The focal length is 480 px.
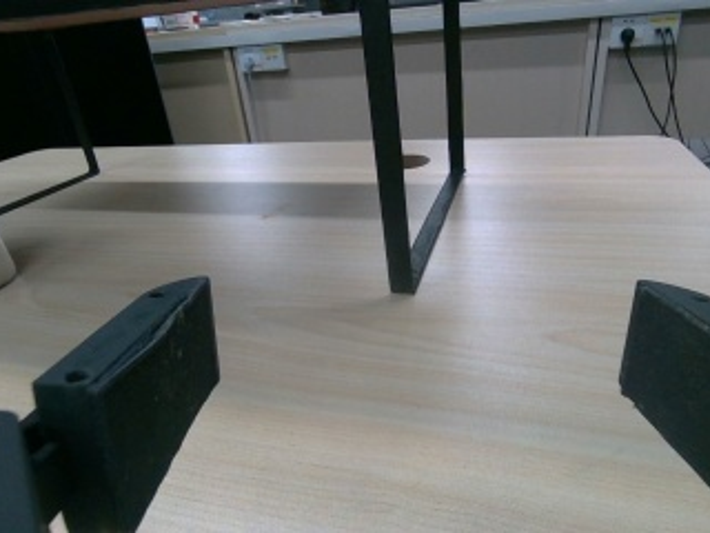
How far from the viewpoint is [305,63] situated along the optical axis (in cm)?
152.0

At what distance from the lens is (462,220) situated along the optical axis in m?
0.42

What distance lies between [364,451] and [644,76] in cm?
152.4

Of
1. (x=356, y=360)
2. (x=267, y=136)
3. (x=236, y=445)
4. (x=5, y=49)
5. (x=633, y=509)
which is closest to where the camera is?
(x=633, y=509)

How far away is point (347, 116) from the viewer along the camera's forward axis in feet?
5.12

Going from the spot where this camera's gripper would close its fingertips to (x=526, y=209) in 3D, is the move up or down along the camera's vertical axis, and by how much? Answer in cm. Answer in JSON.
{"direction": "up", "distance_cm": 5.7}

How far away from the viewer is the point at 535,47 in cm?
132.2

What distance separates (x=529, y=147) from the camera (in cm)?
58.5

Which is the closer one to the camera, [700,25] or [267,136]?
[700,25]

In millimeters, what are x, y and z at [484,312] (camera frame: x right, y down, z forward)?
(81, 28, 299)

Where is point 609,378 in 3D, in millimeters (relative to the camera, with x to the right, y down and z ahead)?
(128, 56, 237)

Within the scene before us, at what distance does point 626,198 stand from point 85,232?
51.9cm

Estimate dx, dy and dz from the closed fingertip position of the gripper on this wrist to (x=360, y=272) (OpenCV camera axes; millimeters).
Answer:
(-8, -2, 247)

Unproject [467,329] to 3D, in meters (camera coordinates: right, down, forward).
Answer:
(0.067, 0.038, 0.284)

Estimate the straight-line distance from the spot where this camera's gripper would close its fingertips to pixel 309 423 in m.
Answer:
0.14

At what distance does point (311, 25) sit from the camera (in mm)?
1446

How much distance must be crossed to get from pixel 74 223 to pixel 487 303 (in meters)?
0.44

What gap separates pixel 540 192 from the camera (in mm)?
457

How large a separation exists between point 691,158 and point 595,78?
0.98 meters

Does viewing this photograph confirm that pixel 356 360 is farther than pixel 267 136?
No

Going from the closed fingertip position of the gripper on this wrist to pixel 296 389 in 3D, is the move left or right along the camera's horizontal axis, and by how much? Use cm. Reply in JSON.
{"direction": "left", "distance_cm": 4.4}

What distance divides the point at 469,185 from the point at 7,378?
0.41 meters

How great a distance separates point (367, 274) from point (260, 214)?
0.17m

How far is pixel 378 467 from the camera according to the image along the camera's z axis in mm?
207

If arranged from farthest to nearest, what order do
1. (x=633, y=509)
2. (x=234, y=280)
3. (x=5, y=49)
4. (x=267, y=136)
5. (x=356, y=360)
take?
(x=267, y=136) > (x=5, y=49) > (x=234, y=280) > (x=356, y=360) > (x=633, y=509)

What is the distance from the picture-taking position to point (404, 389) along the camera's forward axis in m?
0.25
